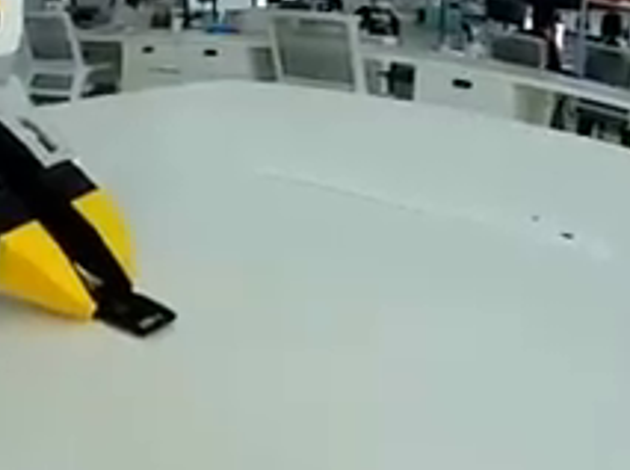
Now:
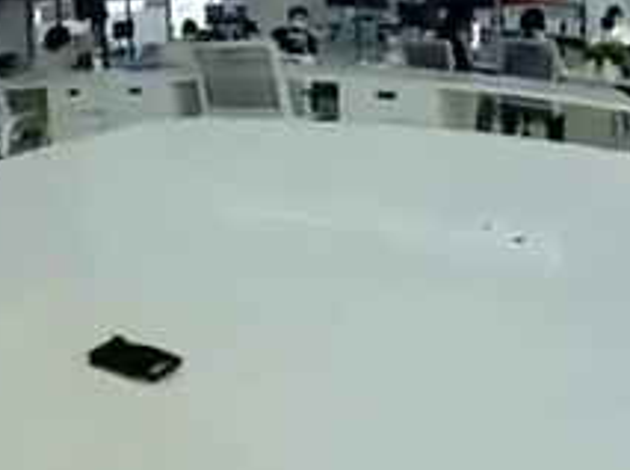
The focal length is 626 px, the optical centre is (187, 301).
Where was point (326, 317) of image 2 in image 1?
[358, 296]
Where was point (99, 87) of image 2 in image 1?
[175, 46]
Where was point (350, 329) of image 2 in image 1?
[380, 311]
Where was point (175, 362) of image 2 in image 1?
[192, 323]
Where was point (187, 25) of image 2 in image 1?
out of view
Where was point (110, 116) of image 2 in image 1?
[184, 75]
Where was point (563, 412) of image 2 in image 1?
[590, 429]
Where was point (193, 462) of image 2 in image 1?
[187, 429]
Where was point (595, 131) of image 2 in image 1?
out of view
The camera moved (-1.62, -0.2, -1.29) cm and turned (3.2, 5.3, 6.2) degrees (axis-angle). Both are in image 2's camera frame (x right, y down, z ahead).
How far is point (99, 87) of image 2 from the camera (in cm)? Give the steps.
Match in image 1: (175, 46)
Lens distortion: too large to triangulate
Depth ≈ 317.7 cm
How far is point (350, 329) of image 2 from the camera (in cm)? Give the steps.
Match in image 1: (380, 311)
Lens distortion: too large to triangulate
Depth ≈ 30.9 cm
